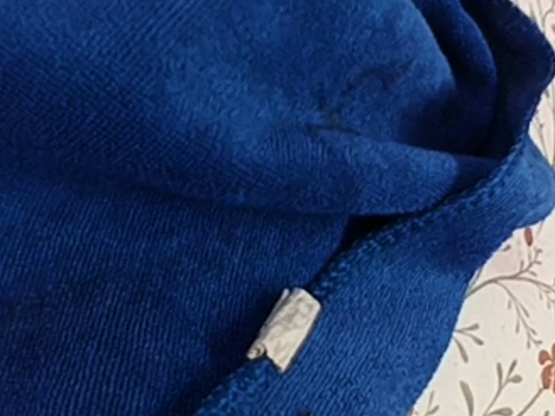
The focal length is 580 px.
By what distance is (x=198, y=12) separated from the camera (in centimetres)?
10.2

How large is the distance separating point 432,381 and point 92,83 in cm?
11.5

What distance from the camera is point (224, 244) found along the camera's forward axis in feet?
0.40

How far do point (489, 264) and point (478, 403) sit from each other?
0.05 m

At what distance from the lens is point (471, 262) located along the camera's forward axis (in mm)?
149

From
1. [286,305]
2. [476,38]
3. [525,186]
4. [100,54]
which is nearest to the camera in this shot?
[100,54]

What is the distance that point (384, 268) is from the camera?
0.13m

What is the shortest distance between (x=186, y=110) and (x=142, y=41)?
16 millimetres

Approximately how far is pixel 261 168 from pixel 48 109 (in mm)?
45

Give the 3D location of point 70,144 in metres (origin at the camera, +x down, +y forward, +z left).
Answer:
(-0.011, 0.099, 0.038)

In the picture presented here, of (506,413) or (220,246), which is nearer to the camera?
(220,246)

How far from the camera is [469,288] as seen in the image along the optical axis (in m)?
0.17

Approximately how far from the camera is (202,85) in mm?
107

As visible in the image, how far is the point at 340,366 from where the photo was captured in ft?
0.39

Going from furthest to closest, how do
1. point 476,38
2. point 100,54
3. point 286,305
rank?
point 476,38
point 286,305
point 100,54

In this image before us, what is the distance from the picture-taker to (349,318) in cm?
12.4

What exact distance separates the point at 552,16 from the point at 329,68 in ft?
0.72

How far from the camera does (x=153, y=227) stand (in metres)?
0.12

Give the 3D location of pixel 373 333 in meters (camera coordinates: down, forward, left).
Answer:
(0.028, 0.126, -0.021)

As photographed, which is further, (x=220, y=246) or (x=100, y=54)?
(x=220, y=246)

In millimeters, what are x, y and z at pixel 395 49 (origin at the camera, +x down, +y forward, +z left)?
(-39, 138, -29)
